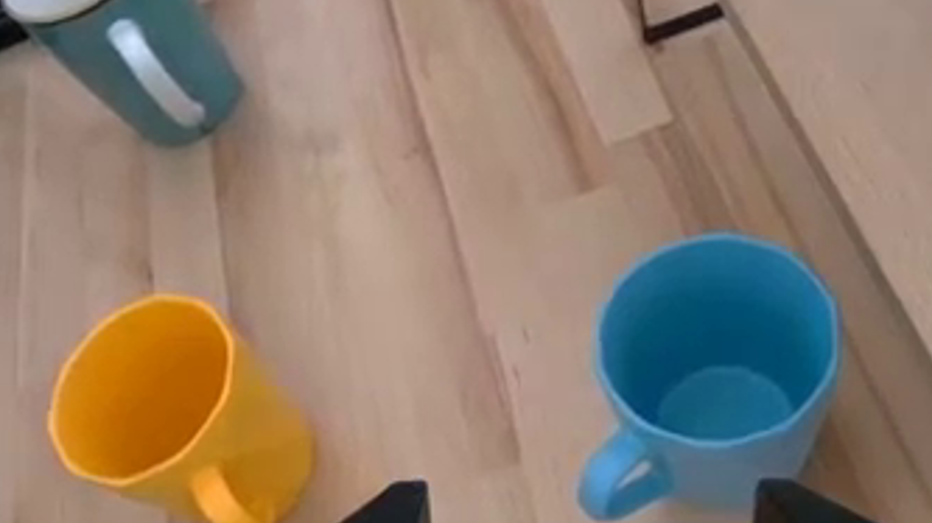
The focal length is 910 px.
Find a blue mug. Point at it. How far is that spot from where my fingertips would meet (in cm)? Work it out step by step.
Where the fingertips would meet: pixel (601, 517), depth ≈ 10.9 cm
Blue mug: pixel (720, 323), depth ≈ 38.6 cm
Ahead = object depth - fingertip depth = 38.6 - 10.9 = 27.7 cm
Right of the fingertips ≈ 7.7 cm
Down from the fingertips ≈ -3.5 cm
Distance = √(ahead² + right² + down²) = √(27.7² + 7.7² + (-3.5)²) = 29.0 cm
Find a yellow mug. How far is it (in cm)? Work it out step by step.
Pixel: (222, 423)
Edge pixels: (69, 358), (311, 462)
Size in pixels = √((311 - 69)² + (462 - 358)²) = 263 px
Physical size ≈ 11.9 cm
Distance from the camera = focal length × physical size / size in pixels = 910 × 11.9 / 263 = 41.2 cm
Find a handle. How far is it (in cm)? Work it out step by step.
Pixel: (146, 68)
Edge pixels: (113, 22), (195, 126)
Size in pixels = √((195 - 113)² + (126 - 22)²) = 132 px
Physical size ≈ 7.6 cm
Distance from the camera = focal length × physical size / size in pixels = 910 × 7.6 / 132 = 52.4 cm
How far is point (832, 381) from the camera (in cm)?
31.5
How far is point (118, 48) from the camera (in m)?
0.505
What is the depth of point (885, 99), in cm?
29.8
